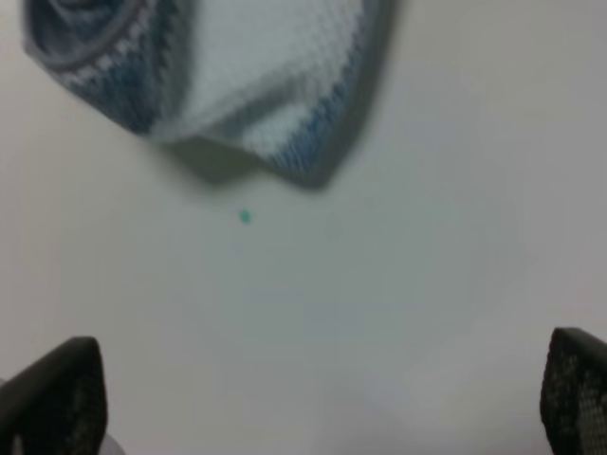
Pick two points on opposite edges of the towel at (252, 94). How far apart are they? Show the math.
Real span ≈ 16.8 cm
Opposite edges: (73, 94), (372, 94)
Apparent span = 372 − 73 = 299 px
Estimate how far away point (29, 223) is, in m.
0.34
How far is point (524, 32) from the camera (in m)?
0.35
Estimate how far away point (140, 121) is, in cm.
27.2
